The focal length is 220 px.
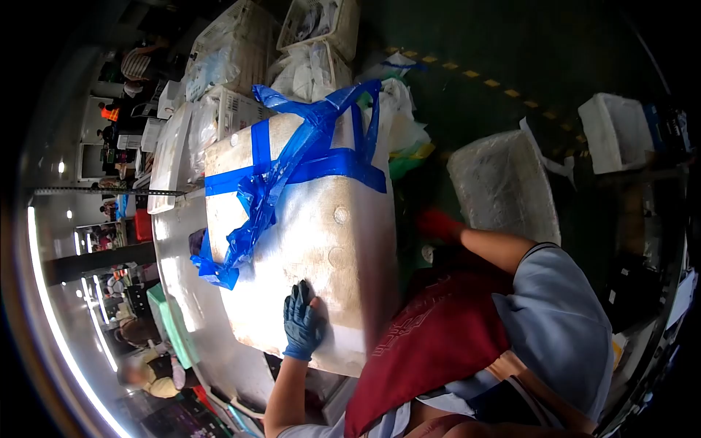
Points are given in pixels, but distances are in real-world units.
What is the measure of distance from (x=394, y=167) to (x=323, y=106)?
730 millimetres

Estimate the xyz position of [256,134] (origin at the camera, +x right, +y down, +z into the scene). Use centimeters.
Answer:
(-22.8, -18.3, 42.4)

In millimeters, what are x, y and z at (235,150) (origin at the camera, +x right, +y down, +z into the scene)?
(-296, -160, 448)

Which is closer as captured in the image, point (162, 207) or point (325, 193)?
point (325, 193)

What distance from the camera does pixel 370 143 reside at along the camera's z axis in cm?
41.4

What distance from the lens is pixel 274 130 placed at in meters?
0.41

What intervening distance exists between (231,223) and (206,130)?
25.81 inches

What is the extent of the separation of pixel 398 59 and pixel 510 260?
1402 mm

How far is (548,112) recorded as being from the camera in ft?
2.99

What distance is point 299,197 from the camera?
0.40 meters

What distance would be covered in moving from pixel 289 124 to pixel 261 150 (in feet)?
0.28

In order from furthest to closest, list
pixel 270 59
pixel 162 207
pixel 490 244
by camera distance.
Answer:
1. pixel 270 59
2. pixel 162 207
3. pixel 490 244

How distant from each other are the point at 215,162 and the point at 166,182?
61.7 cm

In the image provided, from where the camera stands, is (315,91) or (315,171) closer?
(315,171)

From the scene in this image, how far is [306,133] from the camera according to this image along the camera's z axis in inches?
13.81

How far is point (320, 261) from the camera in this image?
1.319 ft

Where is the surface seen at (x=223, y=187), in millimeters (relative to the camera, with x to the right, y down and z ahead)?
(-343, -78, 477)

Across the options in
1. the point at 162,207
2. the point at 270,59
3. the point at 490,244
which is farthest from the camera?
the point at 270,59

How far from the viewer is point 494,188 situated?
3.444 ft

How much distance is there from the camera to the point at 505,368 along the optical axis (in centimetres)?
12.1

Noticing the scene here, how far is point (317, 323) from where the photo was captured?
40.5cm

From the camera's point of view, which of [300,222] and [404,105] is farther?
[404,105]

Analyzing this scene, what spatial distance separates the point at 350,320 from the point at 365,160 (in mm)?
304
